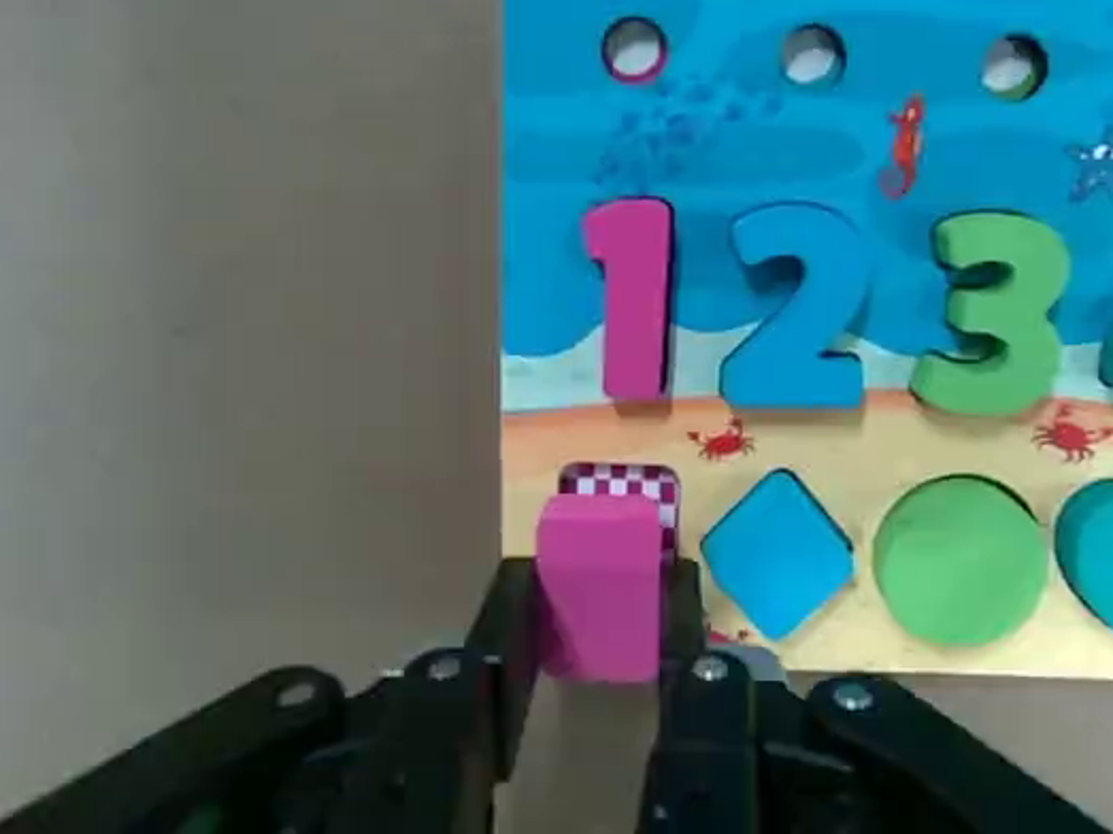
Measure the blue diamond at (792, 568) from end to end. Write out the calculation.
Actual size ≈ 2.7 cm
Endpoints: (734, 506), (824, 603)
Size in the image = √((824 − 734)² + (603 − 506)²) = 132 px
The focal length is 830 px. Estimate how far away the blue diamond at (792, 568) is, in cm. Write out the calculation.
Distance from the camera = focal length × actual size / size in the image = 830 × 2.7 / 132 = 17.0 cm
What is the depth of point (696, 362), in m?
0.158
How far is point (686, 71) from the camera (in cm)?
14.8
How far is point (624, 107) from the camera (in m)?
0.149
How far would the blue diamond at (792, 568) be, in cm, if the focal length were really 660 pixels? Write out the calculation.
Distance from the camera = focal length × actual size / size in the image = 660 × 2.7 / 132 = 13.5 cm
